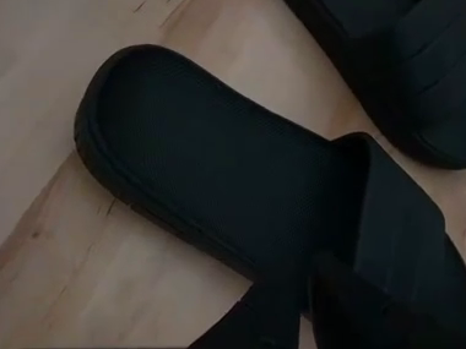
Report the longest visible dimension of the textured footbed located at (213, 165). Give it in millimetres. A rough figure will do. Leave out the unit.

141

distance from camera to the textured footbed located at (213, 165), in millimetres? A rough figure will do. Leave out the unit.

206

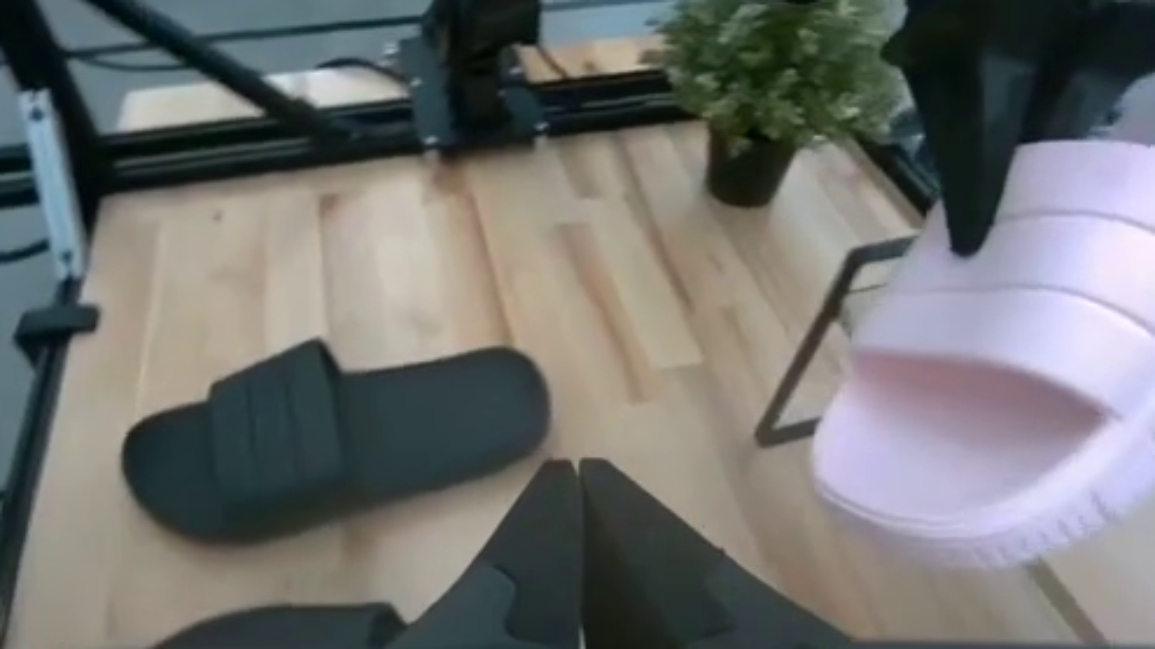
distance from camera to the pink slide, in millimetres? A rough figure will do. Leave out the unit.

198

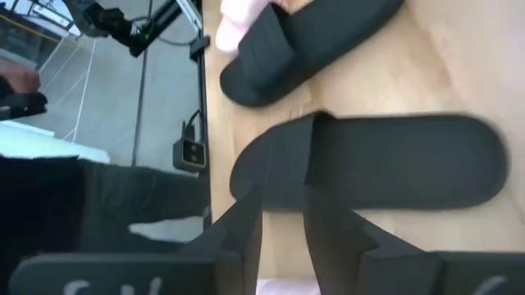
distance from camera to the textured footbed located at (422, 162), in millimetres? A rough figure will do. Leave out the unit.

228

